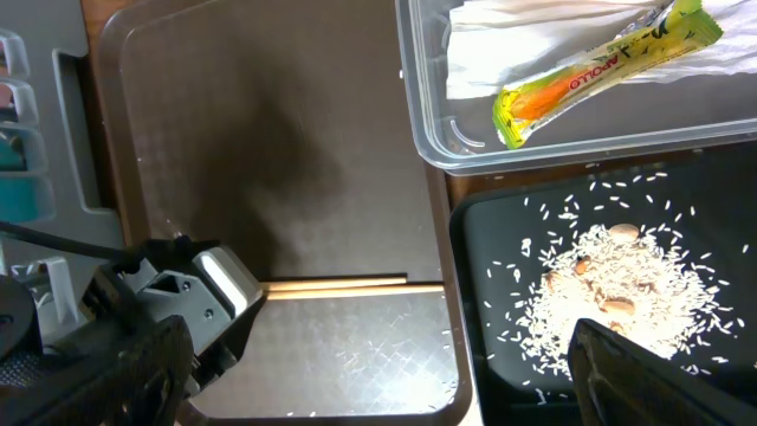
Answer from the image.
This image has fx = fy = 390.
Please say whether the black tray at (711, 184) lies to the right of the robot's hand. True or false?
true

Please give the horizontal and the vertical move that line up the jaws with the white napkin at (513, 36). In inches, please.
Slide 3.6 in right and 2.8 in up.

Question for the scene: gripper goes 3 in ahead in its facing direction — is the snack wrapper still beyond it? True or false?
true

In the wrist-mounted camera's picture, how far above or below the tool's aim does the snack wrapper appear, in inches?
Should be 2.9 in up.

From the tips of the fingers, how far forward along the approach axis is the white napkin, in inches?
Estimated 8.3 in.

Distance of the black tray from the lens, in inches?
Somewhere near 10.0 in.

Right or left: which way to slide the gripper toward the snack wrapper?
I'd say right.

